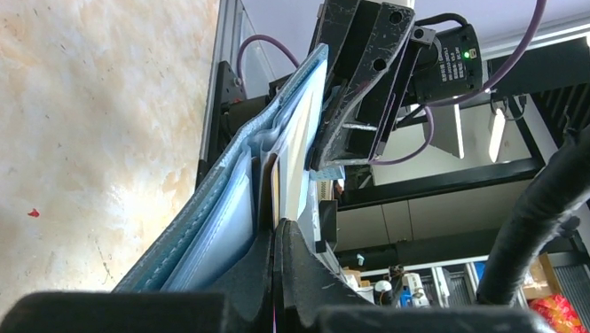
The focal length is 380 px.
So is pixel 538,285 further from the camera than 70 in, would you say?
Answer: Yes.
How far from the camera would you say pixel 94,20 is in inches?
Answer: 11.1
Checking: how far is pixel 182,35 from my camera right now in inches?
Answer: 16.8
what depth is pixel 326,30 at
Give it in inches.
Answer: 9.7
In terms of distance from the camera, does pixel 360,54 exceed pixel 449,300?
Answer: No.
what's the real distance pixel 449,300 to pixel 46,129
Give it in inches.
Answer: 155.3
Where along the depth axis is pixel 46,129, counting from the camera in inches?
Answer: 8.6
